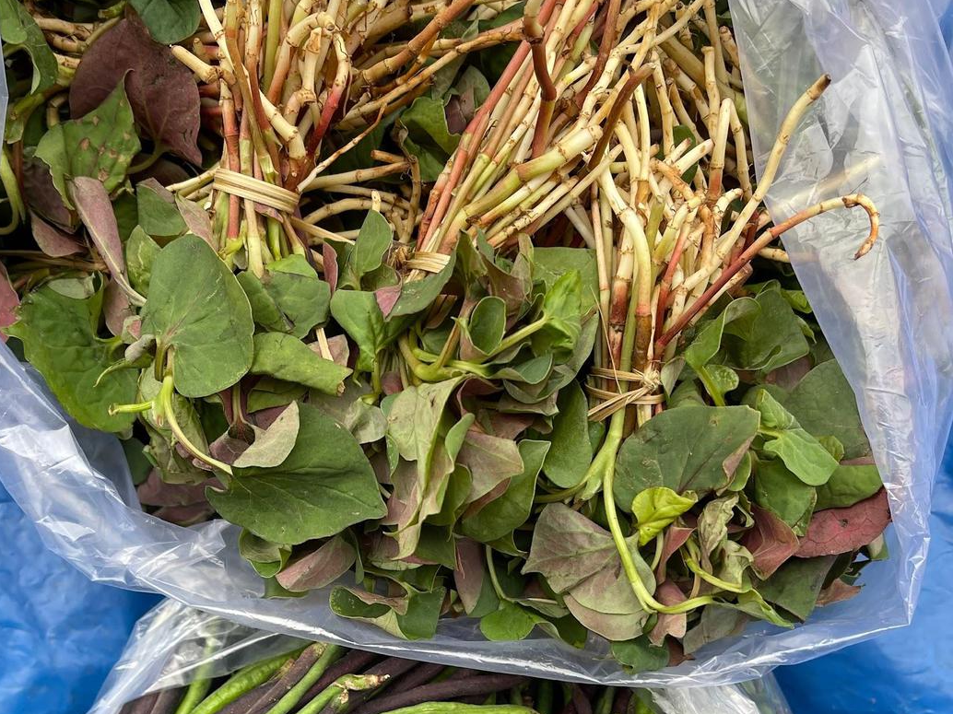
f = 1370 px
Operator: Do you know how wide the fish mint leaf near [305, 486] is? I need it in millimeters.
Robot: 46 millimeters or so.
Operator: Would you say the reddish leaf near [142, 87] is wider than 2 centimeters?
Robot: yes
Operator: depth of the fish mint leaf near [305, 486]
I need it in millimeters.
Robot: Somewhere near 404 millimeters.
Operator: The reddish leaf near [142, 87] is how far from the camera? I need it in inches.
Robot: Roughly 17.1 inches from the viewpoint.
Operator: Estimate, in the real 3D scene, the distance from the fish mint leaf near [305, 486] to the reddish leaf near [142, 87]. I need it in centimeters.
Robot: Estimated: 14.3 centimeters.
